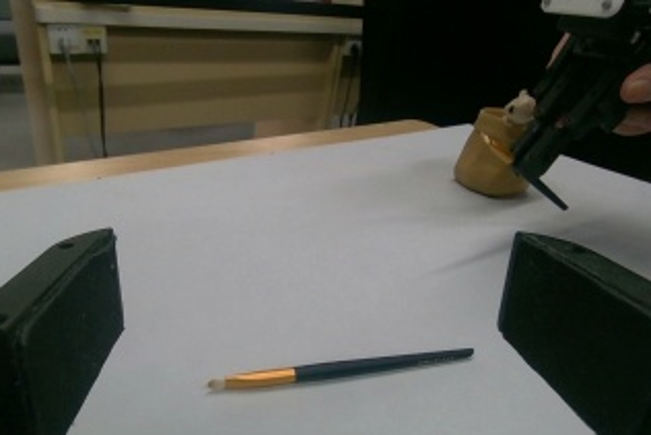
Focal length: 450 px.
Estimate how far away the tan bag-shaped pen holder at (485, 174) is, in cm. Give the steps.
Physical span ≈ 7.3 cm
Edge pixels: (483, 193), (515, 123)
Apparent span = √((515 − 483)² + (193 − 123)²) = 77 px
Distance from the camera = focal length × physical span / apparent span = 450 × 7.3 / 77 = 42.7 cm
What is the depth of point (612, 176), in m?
0.556
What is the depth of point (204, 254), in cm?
32.8
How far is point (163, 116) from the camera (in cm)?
167.3
